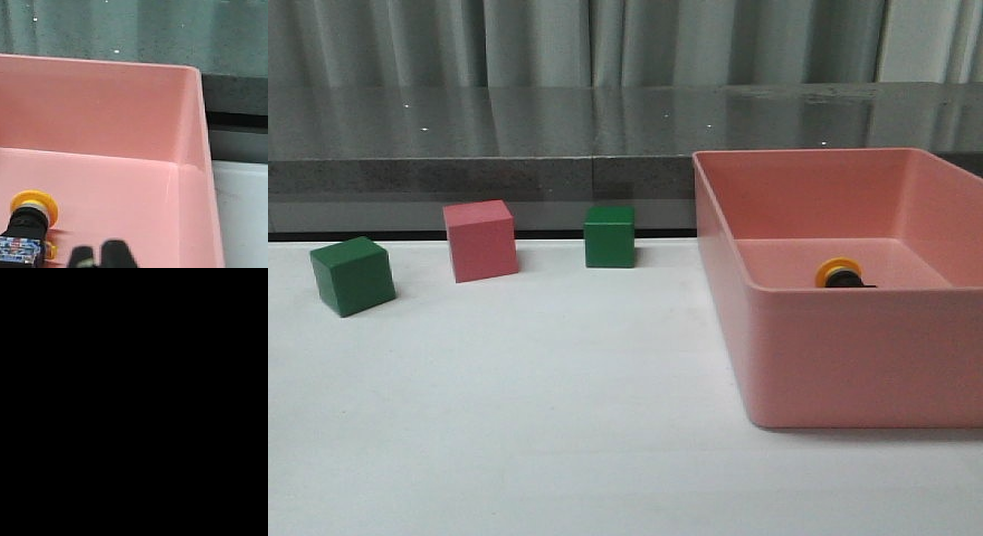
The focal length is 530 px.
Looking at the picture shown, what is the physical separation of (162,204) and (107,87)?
12.5 centimetres

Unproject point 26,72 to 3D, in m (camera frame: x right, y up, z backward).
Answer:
(-0.103, 0.059, -0.505)

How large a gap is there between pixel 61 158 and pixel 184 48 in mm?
181

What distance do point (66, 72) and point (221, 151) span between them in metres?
0.177

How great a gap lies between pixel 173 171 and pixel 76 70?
0.438ft

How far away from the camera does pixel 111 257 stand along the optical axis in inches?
4.09

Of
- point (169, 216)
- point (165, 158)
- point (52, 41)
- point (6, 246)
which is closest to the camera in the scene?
point (6, 246)

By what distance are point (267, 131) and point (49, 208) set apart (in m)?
0.246

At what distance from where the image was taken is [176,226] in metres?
0.430

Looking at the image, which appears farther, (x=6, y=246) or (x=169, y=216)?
(x=169, y=216)

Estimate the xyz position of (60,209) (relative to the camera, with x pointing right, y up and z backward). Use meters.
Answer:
(-0.062, -0.064, -0.443)

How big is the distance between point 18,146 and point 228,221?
8.81 inches

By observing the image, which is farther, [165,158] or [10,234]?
[165,158]

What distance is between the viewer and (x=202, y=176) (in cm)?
33.1

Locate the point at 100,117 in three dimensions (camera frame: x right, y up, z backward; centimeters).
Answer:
(-3.3, 1.7, -51.9)

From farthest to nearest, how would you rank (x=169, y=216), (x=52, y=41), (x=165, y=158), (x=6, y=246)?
(x=52, y=41)
(x=165, y=158)
(x=169, y=216)
(x=6, y=246)

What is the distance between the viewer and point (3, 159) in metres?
0.518

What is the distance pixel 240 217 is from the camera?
462mm

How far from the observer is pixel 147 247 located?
0.402 metres

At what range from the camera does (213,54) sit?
1.866 ft

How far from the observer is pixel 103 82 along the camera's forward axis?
50.4 cm

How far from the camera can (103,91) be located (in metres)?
0.507
